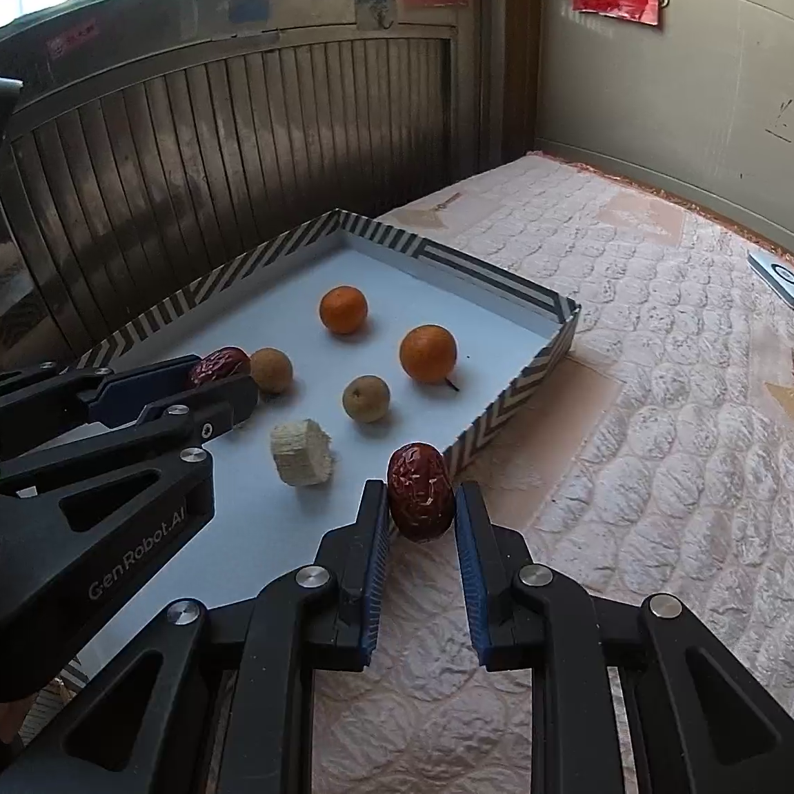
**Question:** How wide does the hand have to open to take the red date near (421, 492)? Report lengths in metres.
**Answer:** 0.019 metres

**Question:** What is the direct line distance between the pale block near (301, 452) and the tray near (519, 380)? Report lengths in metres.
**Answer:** 0.108 metres

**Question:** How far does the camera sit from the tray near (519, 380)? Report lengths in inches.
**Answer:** 7.9 inches

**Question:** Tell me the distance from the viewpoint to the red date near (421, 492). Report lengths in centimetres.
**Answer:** 11.6 centimetres

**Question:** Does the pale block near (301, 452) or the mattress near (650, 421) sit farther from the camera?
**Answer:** the mattress

